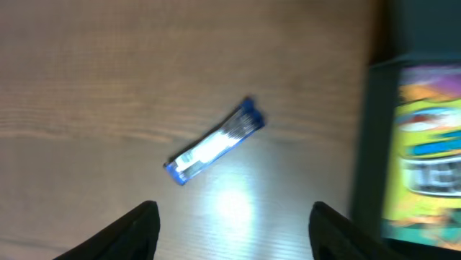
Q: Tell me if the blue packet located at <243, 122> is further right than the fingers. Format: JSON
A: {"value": true}
